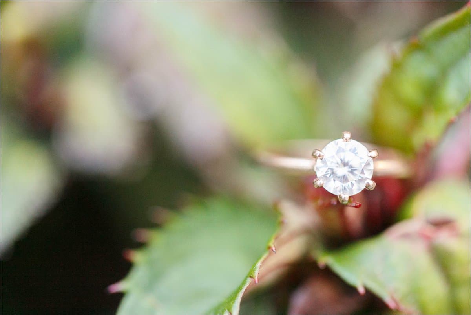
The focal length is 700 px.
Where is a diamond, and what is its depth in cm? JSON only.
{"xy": [344, 167], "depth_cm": 7.7}
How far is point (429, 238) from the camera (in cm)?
8.1
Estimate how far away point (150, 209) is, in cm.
11.9
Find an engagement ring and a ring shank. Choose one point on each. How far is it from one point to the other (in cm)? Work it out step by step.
Engagement ring: at (337, 163), depth ≈ 7.8 cm
Ring shank: at (306, 163), depth ≈ 8.9 cm
Offset in the image plane ≈ 0.2 cm
Depth offset = 8.9 − 7.8 = 1.1 cm
Straight-line distance = √(offset in the image plane² + depth offset²) = √(0.2² + 1.1²) = 1.1 cm
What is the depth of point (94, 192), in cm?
11.9
